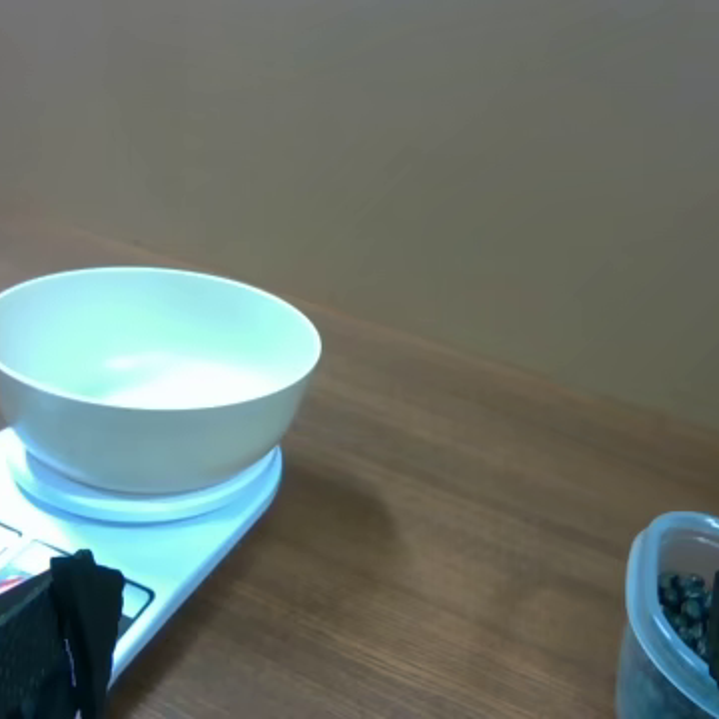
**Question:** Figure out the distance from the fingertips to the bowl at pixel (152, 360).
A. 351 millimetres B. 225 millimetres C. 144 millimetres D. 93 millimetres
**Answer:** A

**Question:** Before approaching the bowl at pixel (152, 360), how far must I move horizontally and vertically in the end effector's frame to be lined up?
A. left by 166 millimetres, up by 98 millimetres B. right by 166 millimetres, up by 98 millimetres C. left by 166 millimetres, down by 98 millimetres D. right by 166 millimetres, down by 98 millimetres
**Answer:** C

